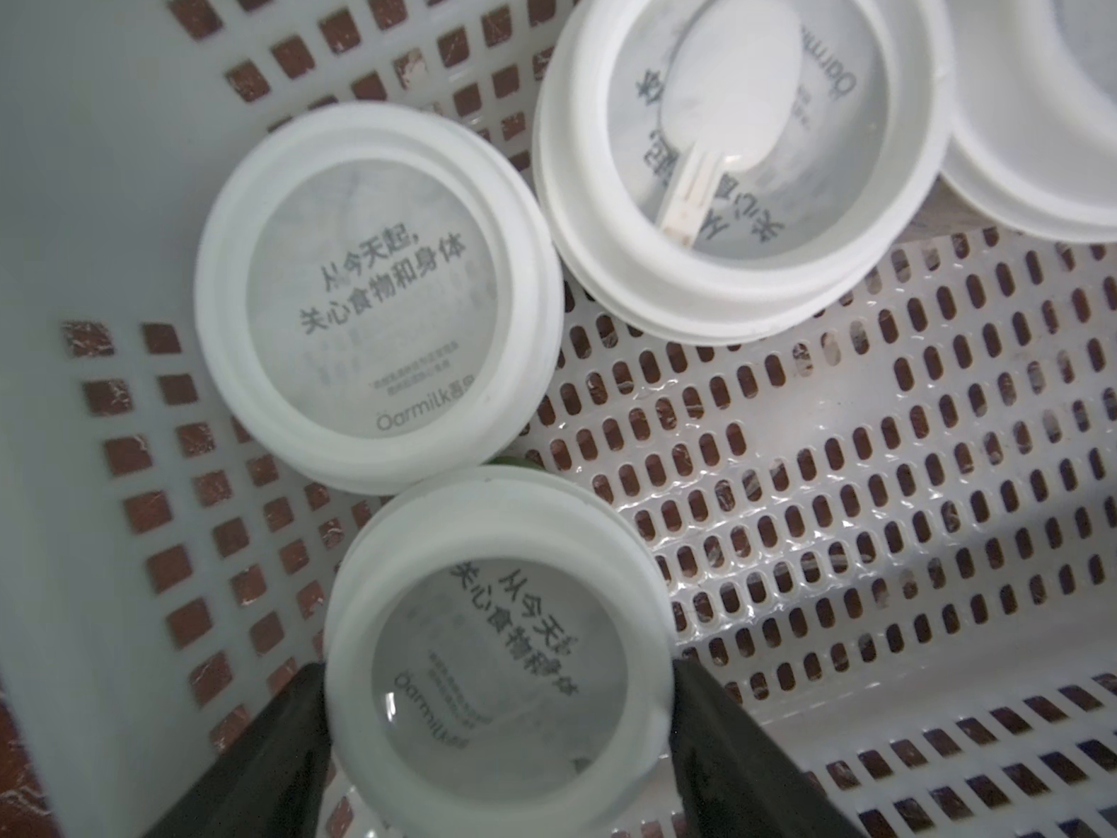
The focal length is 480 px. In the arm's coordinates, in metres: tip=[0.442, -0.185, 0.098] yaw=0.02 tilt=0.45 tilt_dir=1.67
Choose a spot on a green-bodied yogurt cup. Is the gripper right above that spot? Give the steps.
Green-bodied yogurt cup: pixel (480, 577)
Where the gripper would land: (497, 680)
Gap right in the image ≈ -0.003 m
Gap up in the image ≈ 0.022 m
Image right, in the arm's axes = (cos(yaw), sin(yaw)) = (cos(0.02), sin(0.02)) = (1.000, 0.020)
Image up, in the arm's axes = (-sin(yaw), cos(yaw)) = (-0.020, 1.000)
Move = gap right × image right + gap up × image up = -0.003 × (1.000, 0.020) + 0.022 × (-0.020, 1.000) = (-0.003, 0.022) m
New position = tip + move = (0.442, -0.185) + (-0.003, 0.022) = (0.439, -0.163) m
Distance to move = √((-0.003)² + 0.022²) = 0.022 m
Lined up (within 0.02 m)? 0.022 ≥ 0.02, so no
